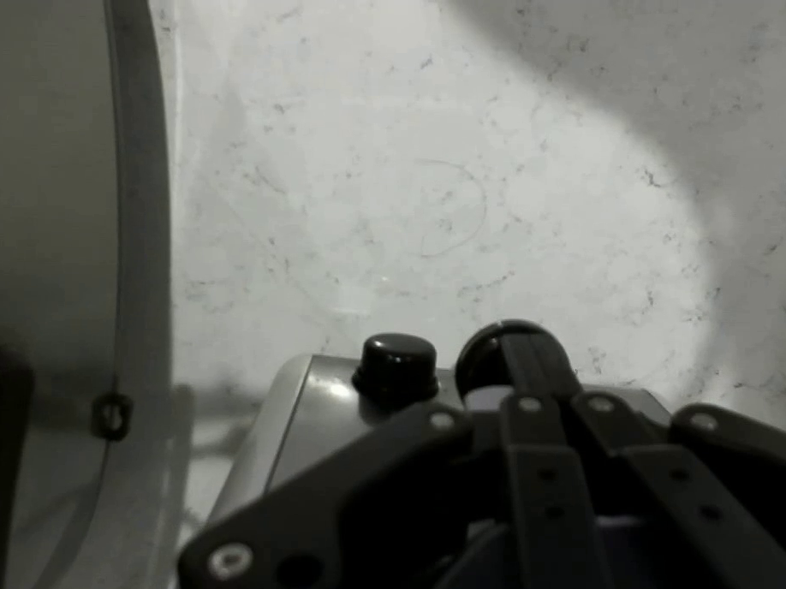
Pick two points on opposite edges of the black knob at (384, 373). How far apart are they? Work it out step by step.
Actual size: about 2.7 cm
Edges: (353, 375), (434, 371)
Size in the image = sqrt((434 - 353)^2 + (375 - 371)^2) = 81 px
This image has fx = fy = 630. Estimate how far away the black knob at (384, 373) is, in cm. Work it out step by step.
Depth = focal length * actual size / size in the image = 630 * 2.7 / 81 = 21.0 cm
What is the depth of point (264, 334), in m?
0.260
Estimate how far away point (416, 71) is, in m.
0.234
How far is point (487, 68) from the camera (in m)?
0.234
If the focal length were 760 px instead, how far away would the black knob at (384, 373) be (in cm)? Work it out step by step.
Depth = focal length * actual size / size in the image = 760 * 2.7 / 81 = 25.3 cm
